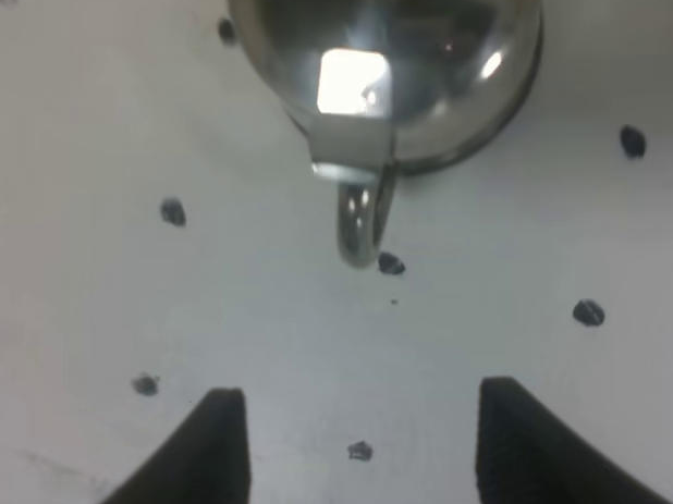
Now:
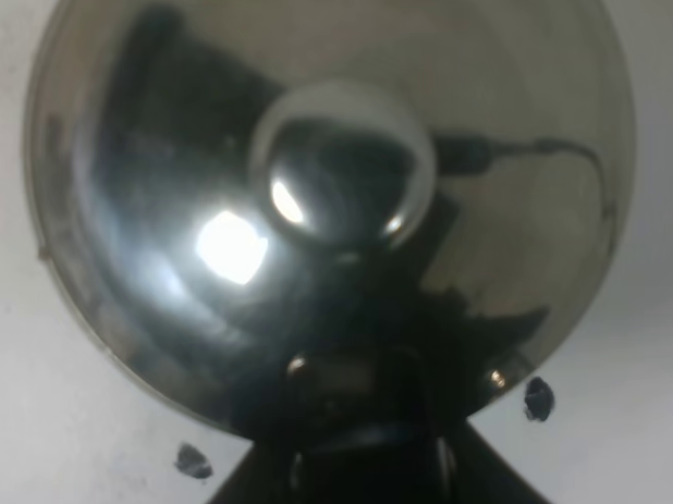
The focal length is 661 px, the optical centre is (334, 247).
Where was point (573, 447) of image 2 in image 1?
on the gripper
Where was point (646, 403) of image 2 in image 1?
out of view
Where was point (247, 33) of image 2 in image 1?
out of view
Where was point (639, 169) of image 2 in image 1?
out of view
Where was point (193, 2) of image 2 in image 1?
out of view
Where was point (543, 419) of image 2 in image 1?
on the gripper
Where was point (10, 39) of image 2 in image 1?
[189, 16]
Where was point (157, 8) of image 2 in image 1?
out of view
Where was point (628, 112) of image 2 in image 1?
out of view
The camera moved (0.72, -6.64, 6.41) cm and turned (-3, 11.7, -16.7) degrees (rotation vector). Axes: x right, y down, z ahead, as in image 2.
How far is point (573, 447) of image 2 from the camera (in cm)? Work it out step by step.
In image 1: it moves with the camera, so can't triangulate
Depth by eye ≈ 9.1 cm
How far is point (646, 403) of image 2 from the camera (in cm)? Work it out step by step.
In image 1: out of view, so can't triangulate
Depth by eye ≈ 18.1 cm
